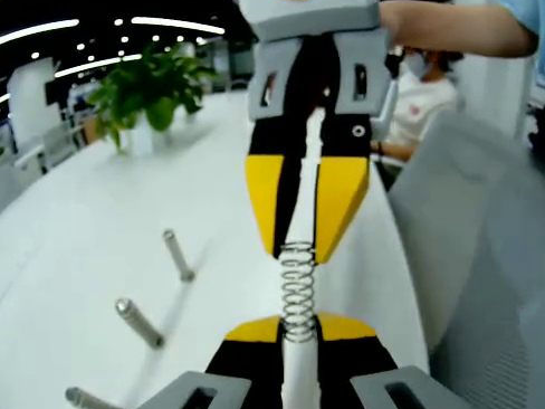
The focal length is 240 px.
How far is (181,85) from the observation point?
525mm

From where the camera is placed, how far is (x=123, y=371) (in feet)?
0.435

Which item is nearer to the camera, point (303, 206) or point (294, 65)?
point (294, 65)

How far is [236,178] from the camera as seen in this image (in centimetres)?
40.2

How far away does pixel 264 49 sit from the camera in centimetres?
12.8

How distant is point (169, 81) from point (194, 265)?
0.466 metres

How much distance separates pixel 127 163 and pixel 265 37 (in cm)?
56.5

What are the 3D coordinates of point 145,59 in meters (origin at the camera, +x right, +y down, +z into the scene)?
(-0.311, -0.342, 0.432)

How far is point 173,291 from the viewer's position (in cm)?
21.0

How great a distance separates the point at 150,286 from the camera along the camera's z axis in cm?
21.5

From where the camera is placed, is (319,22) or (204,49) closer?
(319,22)

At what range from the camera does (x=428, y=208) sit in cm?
23.3

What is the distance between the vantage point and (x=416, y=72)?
0.754 m

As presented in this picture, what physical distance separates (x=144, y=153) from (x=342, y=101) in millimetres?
628

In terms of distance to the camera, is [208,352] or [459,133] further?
[459,133]

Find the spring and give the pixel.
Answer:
[297, 289]

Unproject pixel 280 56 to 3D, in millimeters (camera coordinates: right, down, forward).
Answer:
(3, -89, 123)

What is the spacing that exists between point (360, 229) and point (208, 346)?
0.677ft
